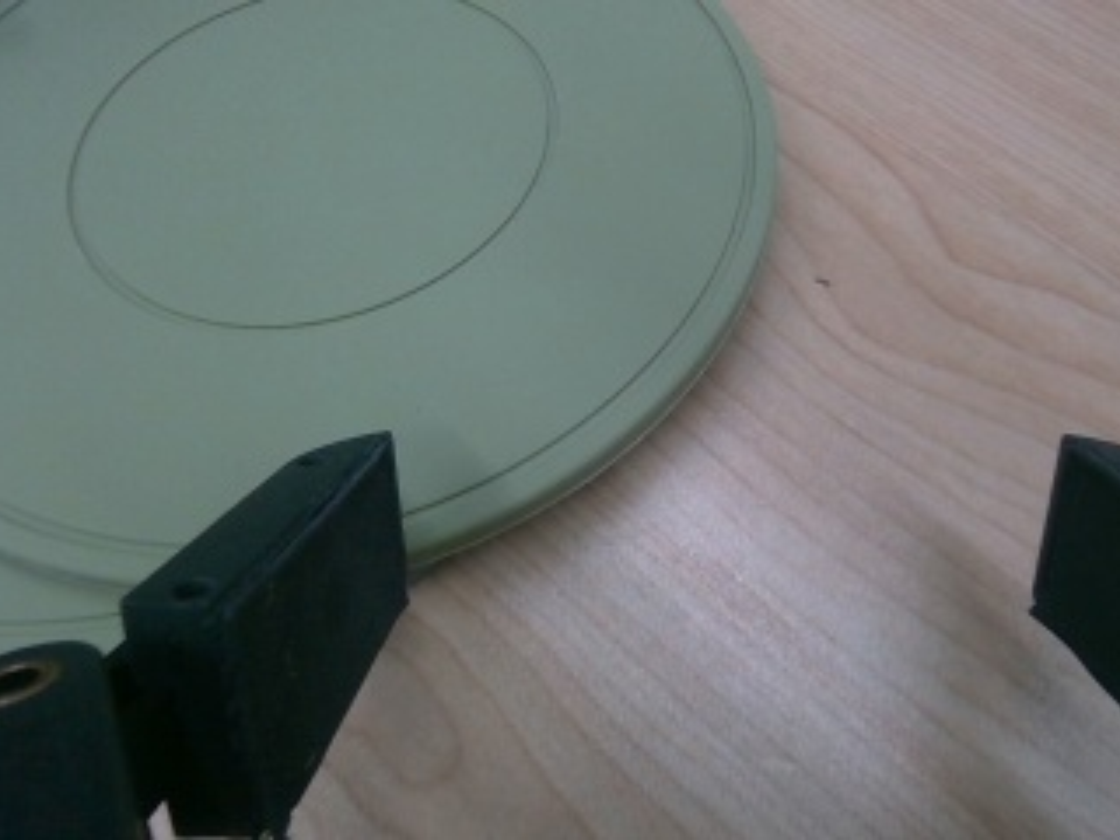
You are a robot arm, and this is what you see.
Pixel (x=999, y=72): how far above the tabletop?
0.000 meters
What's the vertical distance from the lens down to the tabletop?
0.112 meters
